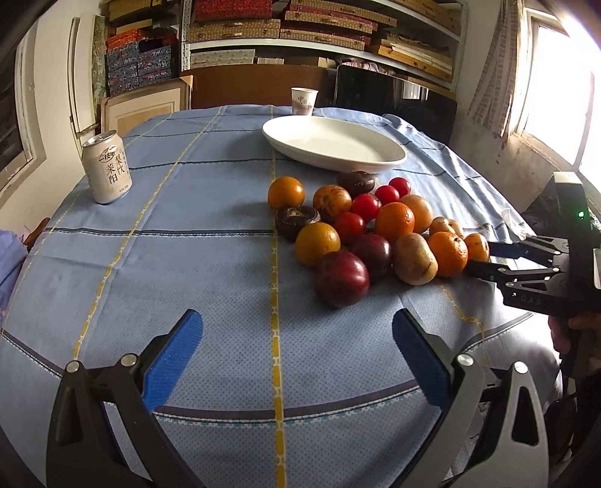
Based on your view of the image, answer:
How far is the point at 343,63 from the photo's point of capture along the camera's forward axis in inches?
43.86

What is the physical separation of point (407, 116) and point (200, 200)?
156.6 cm

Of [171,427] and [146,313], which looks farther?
[146,313]

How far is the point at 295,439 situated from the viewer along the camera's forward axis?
0.090 meters

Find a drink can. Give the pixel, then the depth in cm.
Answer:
[107,167], 20.6 cm

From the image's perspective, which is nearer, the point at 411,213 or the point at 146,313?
the point at 146,313

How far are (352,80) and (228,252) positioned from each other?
140.2 centimetres

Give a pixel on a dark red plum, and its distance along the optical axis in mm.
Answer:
[342, 279], 150 mm

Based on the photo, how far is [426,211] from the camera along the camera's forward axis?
0.740ft

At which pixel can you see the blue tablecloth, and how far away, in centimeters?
(210, 270), 18.3 centimeters

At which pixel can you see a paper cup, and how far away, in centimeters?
(304, 100), 52.3 centimeters

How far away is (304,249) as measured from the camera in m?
0.180

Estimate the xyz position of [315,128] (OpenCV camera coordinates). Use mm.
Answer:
(39, -258, 452)

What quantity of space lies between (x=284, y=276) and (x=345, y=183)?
12.3 centimetres

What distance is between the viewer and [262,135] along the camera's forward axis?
425mm

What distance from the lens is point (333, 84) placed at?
116.5 cm

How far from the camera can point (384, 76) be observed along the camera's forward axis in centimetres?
107.8

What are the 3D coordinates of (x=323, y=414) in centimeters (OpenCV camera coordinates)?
(1.4, 9.2, 10.2)

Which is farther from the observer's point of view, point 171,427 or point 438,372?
point 171,427

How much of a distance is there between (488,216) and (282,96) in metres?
1.298

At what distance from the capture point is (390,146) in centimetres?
39.9

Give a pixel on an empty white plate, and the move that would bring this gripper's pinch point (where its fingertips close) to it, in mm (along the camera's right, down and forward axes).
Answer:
(334,143), offset (74, -240, 289)
